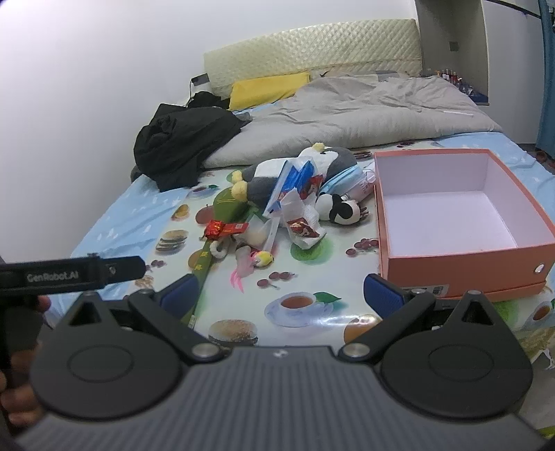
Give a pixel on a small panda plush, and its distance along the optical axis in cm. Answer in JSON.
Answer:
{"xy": [342, 208], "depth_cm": 52.0}

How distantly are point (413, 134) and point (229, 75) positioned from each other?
5.681 ft

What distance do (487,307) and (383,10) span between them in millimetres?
2327

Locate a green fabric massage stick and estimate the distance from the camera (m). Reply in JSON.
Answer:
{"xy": [222, 205], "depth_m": 0.646}

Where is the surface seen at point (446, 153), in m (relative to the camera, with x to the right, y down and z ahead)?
(0.381, -0.144, 0.498)

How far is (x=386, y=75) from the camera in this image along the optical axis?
158.1 cm

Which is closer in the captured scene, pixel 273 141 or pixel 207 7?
pixel 273 141

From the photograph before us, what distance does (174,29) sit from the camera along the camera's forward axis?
68.73 inches

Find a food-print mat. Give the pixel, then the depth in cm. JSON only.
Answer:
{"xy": [305, 323], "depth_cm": 38.0}

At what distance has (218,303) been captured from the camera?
0.449 meters

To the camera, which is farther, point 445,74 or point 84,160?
point 445,74

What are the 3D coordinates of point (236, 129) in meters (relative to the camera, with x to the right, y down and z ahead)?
(-0.200, -0.372, 1.070)

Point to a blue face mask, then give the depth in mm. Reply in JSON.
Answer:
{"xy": [343, 180], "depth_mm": 570}

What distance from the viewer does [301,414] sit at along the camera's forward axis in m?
0.037

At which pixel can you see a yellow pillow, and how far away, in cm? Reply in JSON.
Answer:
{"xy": [267, 88], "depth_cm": 178.5}

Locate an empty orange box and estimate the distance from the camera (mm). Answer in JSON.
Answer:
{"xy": [461, 264], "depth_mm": 268}

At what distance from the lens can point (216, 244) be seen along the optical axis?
1.781ft

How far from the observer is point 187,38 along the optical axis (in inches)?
70.85

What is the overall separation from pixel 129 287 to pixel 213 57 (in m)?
2.065

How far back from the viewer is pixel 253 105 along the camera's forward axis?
1.780 m

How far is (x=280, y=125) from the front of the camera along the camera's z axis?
40.81 inches

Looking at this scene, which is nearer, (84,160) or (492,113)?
(84,160)

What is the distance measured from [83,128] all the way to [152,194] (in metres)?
0.906
